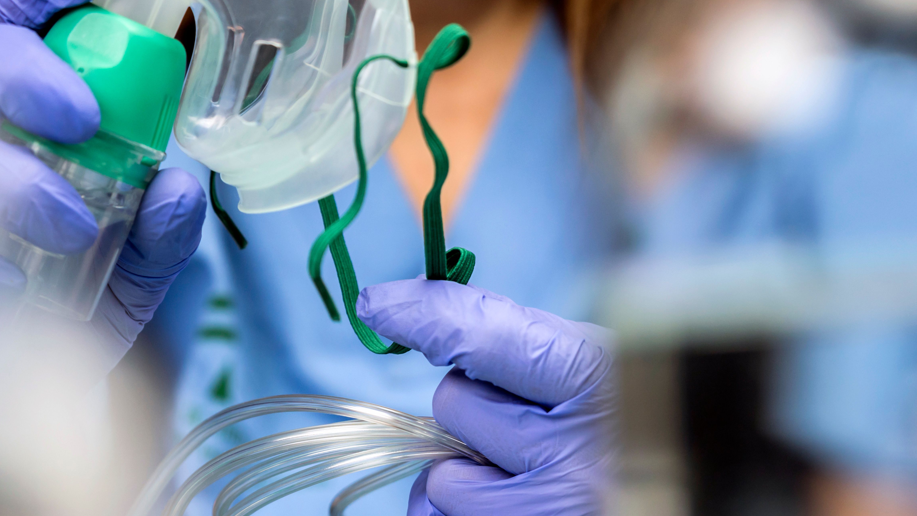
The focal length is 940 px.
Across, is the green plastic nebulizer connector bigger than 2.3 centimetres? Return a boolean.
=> true
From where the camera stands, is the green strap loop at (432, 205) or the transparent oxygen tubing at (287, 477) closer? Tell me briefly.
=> The green strap loop sits closer.
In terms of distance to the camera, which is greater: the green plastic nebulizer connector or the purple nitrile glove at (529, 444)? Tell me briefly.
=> The purple nitrile glove is farther.
